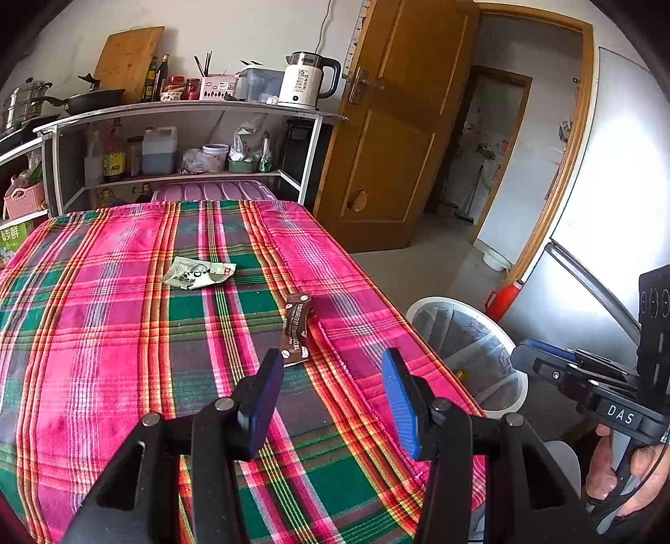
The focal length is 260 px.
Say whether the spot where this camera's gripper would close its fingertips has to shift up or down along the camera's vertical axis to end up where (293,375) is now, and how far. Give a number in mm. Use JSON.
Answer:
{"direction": "down", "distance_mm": 37}

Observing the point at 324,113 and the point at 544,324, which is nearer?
the point at 544,324

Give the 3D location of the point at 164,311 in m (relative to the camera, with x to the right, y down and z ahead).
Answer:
(-0.164, 0.024, 0.215)

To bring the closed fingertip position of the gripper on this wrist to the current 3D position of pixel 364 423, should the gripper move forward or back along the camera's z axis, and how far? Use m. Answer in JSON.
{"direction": "forward", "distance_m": 0.048}

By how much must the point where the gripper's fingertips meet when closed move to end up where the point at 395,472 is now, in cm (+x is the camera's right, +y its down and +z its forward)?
(4.6, 9.8, 1.6)

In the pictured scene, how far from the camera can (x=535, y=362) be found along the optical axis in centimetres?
12.9

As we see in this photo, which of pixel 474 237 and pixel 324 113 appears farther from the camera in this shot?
pixel 474 237

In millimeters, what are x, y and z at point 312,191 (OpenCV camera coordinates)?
(-89, -462, 1169)

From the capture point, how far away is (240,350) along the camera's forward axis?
20.8 centimetres

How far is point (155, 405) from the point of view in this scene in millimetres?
142

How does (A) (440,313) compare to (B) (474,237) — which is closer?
(A) (440,313)

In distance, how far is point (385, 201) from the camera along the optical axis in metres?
1.374

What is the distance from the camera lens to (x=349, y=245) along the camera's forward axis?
1444 mm

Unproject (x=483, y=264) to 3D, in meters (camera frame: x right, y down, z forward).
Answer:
(1.406, -0.217, 2.072)

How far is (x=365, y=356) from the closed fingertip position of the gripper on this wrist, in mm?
115

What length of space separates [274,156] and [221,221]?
3.268ft

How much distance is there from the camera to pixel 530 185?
1.684 metres

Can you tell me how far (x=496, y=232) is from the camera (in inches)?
83.38

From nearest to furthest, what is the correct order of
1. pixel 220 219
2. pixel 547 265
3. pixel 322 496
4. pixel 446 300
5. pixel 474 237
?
1. pixel 322 496
2. pixel 220 219
3. pixel 446 300
4. pixel 547 265
5. pixel 474 237

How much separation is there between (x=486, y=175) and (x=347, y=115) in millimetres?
3116

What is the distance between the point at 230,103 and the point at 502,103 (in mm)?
3218

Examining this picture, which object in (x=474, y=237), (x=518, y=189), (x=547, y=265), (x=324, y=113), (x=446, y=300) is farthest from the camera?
(x=474, y=237)

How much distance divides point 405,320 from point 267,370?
22.6 cm

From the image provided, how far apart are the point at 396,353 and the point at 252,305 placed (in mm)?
183

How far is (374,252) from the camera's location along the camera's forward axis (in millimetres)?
1598

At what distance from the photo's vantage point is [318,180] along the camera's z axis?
44.50 inches

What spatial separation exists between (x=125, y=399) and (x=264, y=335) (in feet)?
0.454
